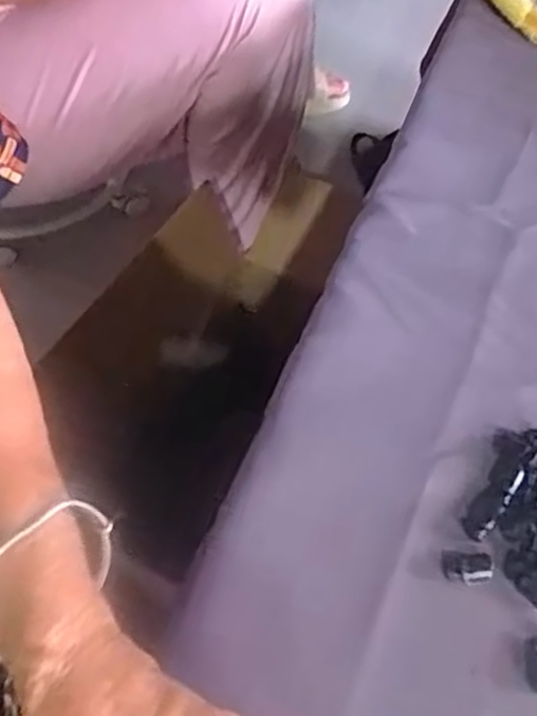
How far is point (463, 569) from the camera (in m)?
0.33
